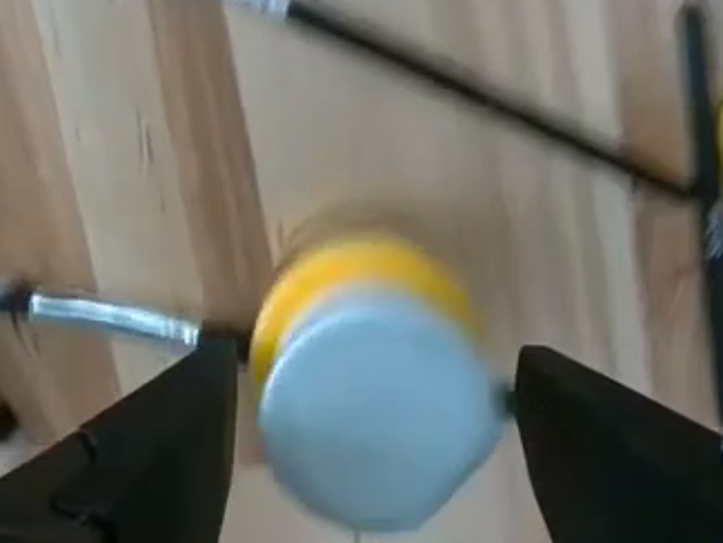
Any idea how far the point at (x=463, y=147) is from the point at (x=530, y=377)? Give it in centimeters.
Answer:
8.8 centimeters
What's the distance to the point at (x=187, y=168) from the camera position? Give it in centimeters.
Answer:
17.3 centimeters
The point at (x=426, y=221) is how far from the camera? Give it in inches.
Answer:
7.0 inches
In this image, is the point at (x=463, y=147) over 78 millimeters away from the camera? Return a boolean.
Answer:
true
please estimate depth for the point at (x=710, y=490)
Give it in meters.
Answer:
0.066 meters
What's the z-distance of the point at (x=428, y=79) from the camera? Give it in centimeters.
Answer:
17.1 centimeters
